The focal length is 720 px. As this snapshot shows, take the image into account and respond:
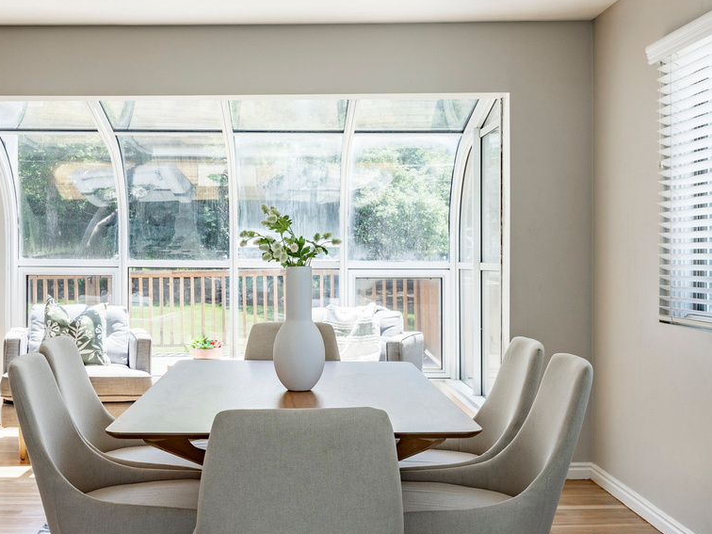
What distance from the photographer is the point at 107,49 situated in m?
3.78

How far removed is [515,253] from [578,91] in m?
0.93

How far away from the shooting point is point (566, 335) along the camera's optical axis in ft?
12.9

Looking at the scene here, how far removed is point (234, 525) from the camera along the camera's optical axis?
1447 millimetres

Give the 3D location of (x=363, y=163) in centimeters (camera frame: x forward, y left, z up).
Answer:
(567, -5, 82)

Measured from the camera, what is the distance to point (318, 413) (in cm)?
143

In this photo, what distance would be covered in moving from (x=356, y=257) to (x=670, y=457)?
3107 millimetres

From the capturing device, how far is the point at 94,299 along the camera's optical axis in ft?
18.2

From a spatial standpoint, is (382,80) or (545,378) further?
(382,80)

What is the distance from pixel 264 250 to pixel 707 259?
170cm

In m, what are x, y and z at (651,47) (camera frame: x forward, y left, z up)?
(3.21, -1.28, 0.96)

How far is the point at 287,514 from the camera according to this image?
4.77 feet

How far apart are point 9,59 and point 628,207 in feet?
10.8

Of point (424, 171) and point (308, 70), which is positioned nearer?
point (308, 70)

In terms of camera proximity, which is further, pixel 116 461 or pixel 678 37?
pixel 678 37

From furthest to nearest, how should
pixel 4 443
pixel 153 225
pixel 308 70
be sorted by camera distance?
pixel 153 225, pixel 4 443, pixel 308 70

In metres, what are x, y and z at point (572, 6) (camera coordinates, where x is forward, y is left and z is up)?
(3.67, -1.08, 1.31)

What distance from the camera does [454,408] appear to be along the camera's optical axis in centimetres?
219

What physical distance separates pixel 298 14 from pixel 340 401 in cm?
224

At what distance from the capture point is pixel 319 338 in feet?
7.97

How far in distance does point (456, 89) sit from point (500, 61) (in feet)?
0.92

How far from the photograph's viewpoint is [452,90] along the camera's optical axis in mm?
3899

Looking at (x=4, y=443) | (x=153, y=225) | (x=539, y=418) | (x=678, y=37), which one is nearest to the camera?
(x=539, y=418)
